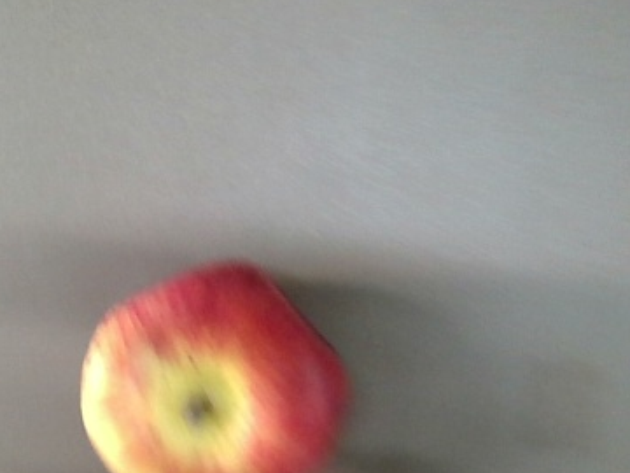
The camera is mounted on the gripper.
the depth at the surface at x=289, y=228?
around 217 millimeters
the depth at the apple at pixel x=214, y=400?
around 160 millimeters
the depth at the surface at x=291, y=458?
around 160 millimeters
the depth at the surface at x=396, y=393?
around 217 millimeters
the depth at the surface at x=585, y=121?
around 212 millimeters
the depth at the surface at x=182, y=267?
around 219 millimeters
